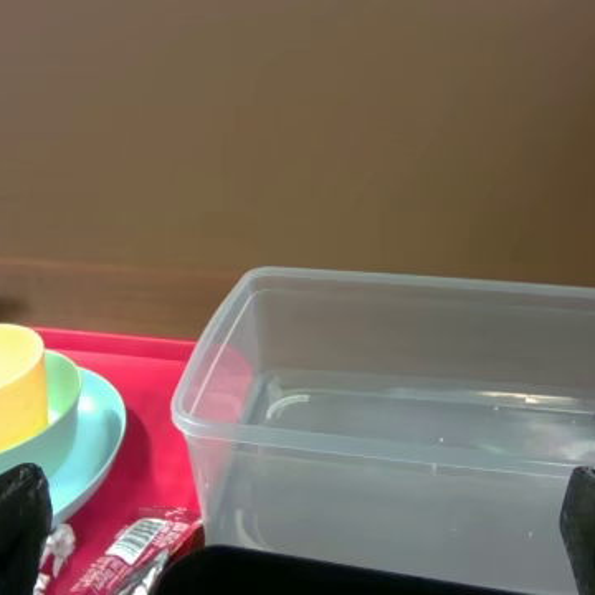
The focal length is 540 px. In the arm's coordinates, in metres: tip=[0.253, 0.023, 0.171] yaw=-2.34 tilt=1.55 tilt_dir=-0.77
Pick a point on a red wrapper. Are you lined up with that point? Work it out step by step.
Red wrapper: pixel (124, 569)
Where the gripper would land, going straight down: below the image
Offset right in the image ≈ -0.085 m
Offset up in the image ≈ 0.103 m
Image right, in the arm's axes = (cos(yaw), sin(yaw)) = (cos(-2.34), sin(-2.34)) = (-0.696, -0.718)
Image up, in the arm's axes = (-sin(yaw), cos(yaw)) = (0.718, -0.696)
Move = offset right · image right + offset up · image up = -0.085 · (-0.696, -0.718) + 0.103 · (0.718, -0.696) = (0.133, -0.011) m
New position = tip + move = (0.253, 0.023) + (0.133, -0.011) = (0.386, 0.012) m
Length of the move = √(0.133² + (-0.011)²) = 0.133 m
Lined up (within 0.02 m)? 0.133 ≥ 0.02, so no
